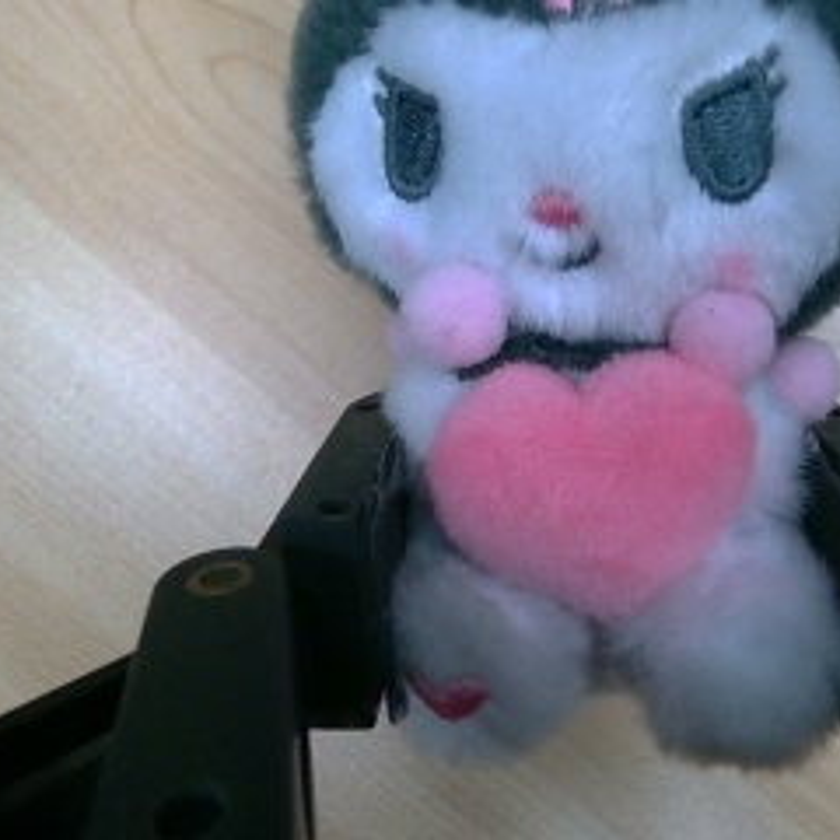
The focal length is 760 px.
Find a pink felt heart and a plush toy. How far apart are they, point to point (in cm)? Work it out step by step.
Pink felt heart: at (589, 474), depth ~ 5.9 cm
Plush toy: at (617, 176), depth ~ 5.7 cm
Difference in the image plane ~ 2.3 cm
Depth difference = 5.9 - 5.7 = 0.2 cm
Distance = sqrt(difference in the image plane**2 + depth difference**2) = sqrt(2.3**2 + 0.2**2) = 2.3 cm
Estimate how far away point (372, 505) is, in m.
0.07
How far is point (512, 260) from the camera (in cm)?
6.1
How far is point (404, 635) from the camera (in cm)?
7.3
